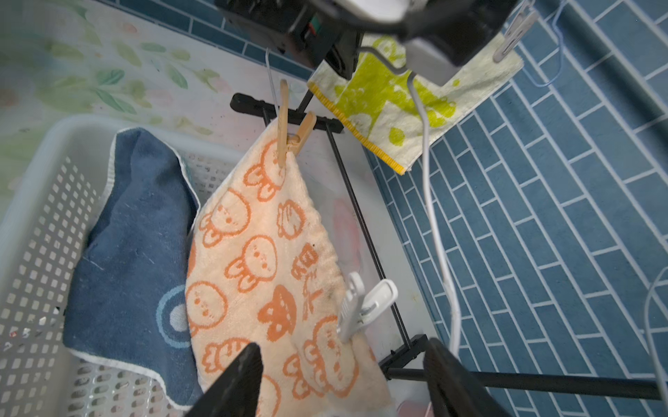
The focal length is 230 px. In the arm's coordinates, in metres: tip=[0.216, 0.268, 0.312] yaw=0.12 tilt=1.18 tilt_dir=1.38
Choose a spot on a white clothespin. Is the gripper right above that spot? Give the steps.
White clothespin: pixel (365, 313)
Spot straight below the gripper: (205, 373)
Offset right in the picture ≈ 0.035 m
Offset up in the picture ≈ 0.023 m
Picture right, in the arm's axes = (cos(yaw), sin(yaw)) = (cos(0.12), sin(0.12)) = (0.993, 0.120)
Picture up, in the arm's axes = (-sin(yaw), cos(yaw)) = (-0.120, 0.993)
Move = offset right × picture right + offset up × picture up = 0.035 × (0.993, 0.120) + 0.023 × (-0.120, 0.993) = (0.032, 0.027) m
Goal = tip + move = (0.216, 0.268) + (0.032, 0.027) = (0.248, 0.295) m
Distance to move = √(0.032² + 0.027²) = 0.042 m
Lined up (within 0.02 m)? 0.042 ≥ 0.02, so no
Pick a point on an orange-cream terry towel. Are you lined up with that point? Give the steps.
Orange-cream terry towel: pixel (265, 290)
Spot straight below the gripper: (205, 373)
Offset right in the picture ≈ 0.018 m
Offset up in the picture ≈ 0.066 m
Picture right, in the arm's axes = (cos(yaw), sin(yaw)) = (cos(0.12), sin(0.12)) = (0.993, 0.120)
Picture up, in the arm's axes = (-sin(yaw), cos(yaw)) = (-0.120, 0.993)
Move = offset right × picture right + offset up × picture up = 0.018 × (0.993, 0.120) + 0.066 × (-0.120, 0.993) = (0.010, 0.068) m
Goal = tip + move = (0.216, 0.268) + (0.010, 0.068) = (0.226, 0.336) m
Distance to move = √(0.010² + 0.068²) = 0.069 m
Lined up (within 0.02 m)? 0.069 ≥ 0.02, so no
